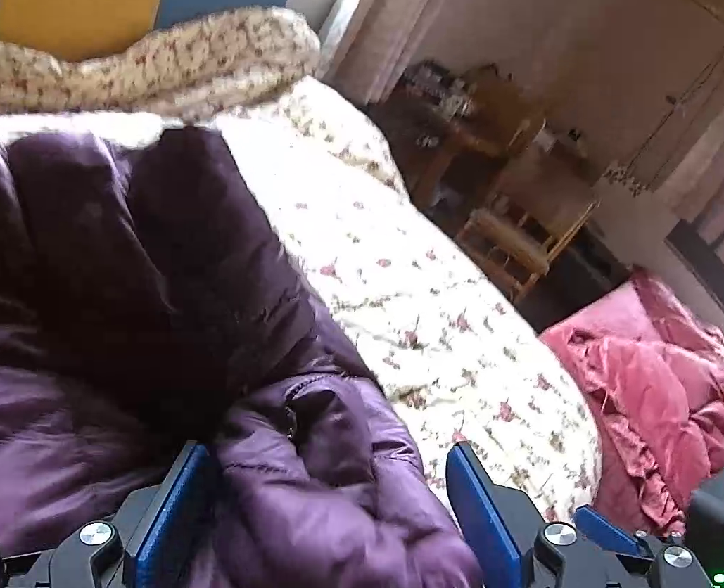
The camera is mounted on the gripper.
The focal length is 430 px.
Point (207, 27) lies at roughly 0.866 metres from the camera.
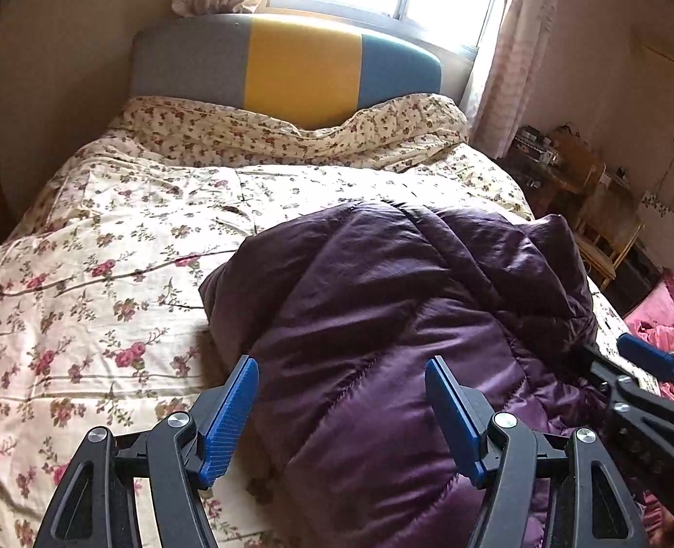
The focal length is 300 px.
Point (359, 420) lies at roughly 0.119 metres from the camera.
